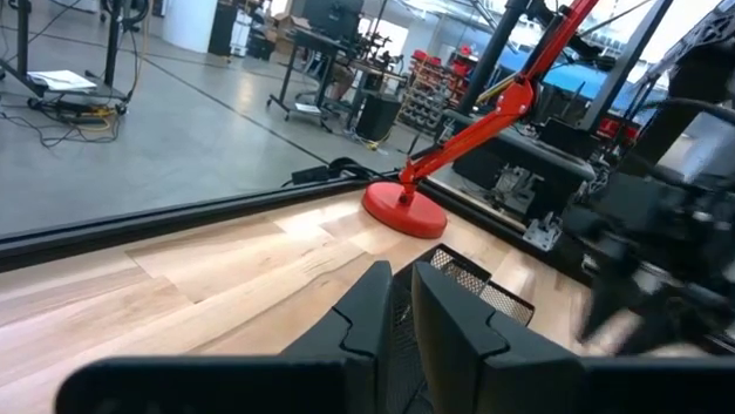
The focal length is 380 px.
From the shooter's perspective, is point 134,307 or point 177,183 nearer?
point 134,307

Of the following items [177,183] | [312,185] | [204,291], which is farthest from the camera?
[177,183]

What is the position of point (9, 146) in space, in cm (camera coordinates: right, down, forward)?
(-203.1, -34.7, 215.0)

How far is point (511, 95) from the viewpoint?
1.499 ft

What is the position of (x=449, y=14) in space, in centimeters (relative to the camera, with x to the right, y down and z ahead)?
(88.0, -206.3, 407.7)

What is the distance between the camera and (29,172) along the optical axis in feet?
6.552

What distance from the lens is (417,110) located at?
4234 mm

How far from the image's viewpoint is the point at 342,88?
14.288ft

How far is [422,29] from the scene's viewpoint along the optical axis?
13.726 feet

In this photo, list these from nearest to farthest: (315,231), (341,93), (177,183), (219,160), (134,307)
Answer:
1. (134,307)
2. (315,231)
3. (177,183)
4. (219,160)
5. (341,93)

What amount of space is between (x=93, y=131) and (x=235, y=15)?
114.84 inches

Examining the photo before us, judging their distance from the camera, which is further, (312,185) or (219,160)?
(219,160)

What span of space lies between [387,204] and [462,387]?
0.601 metres

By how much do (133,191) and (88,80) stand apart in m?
1.607

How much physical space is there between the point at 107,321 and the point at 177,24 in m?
5.436

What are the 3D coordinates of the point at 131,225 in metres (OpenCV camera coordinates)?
(-0.213, 0.017, 0.341)

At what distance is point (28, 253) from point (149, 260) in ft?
0.263

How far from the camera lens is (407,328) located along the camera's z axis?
363mm

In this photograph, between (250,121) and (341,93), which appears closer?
(250,121)

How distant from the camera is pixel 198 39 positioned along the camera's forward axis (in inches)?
188.62

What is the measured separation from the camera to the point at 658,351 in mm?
275

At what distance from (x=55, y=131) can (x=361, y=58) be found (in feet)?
9.027

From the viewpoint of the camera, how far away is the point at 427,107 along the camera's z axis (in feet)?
13.675
